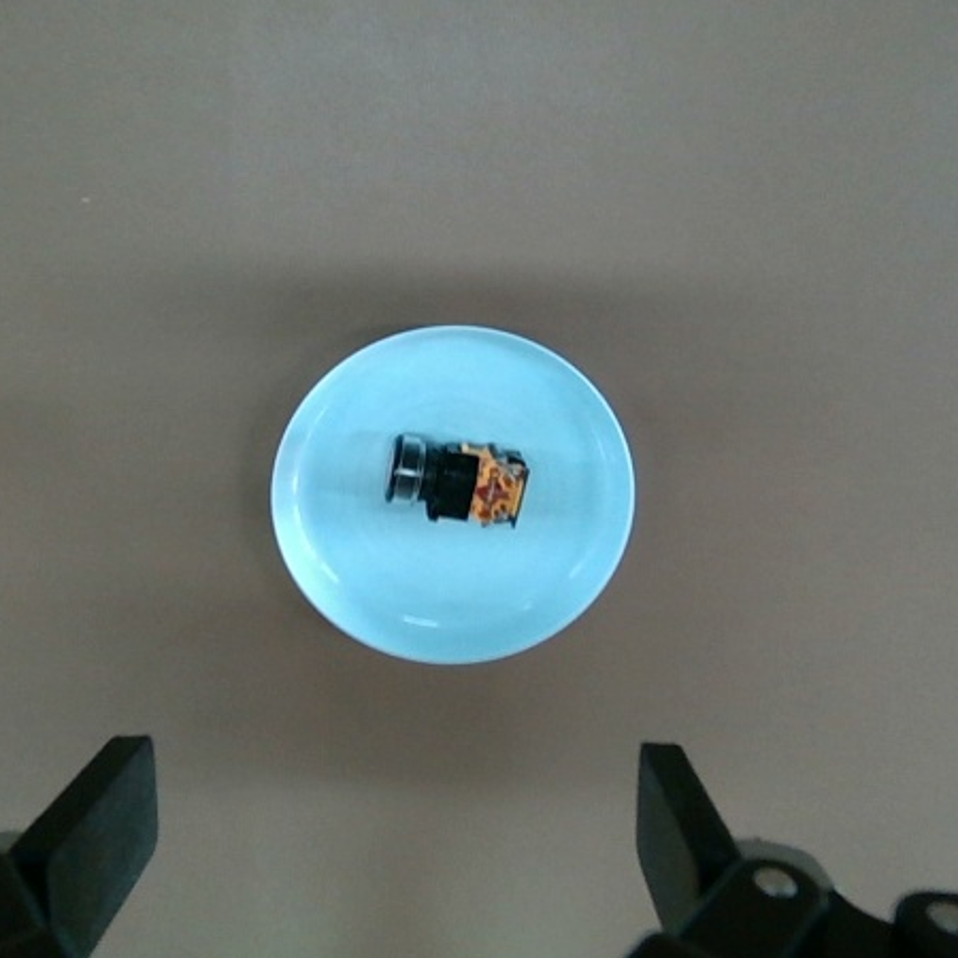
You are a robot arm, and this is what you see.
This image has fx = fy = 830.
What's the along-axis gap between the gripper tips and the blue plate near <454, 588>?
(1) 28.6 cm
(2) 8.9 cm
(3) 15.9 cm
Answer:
1
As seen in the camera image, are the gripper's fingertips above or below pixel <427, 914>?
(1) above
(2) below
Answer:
1
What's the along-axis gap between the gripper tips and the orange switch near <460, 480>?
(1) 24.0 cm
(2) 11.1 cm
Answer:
1
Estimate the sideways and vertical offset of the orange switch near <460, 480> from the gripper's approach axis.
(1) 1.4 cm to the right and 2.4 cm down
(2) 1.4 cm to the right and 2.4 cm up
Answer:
2
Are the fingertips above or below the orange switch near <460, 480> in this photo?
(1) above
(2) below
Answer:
2
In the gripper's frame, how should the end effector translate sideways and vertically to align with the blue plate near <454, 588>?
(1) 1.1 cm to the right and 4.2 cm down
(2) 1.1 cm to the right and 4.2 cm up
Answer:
1
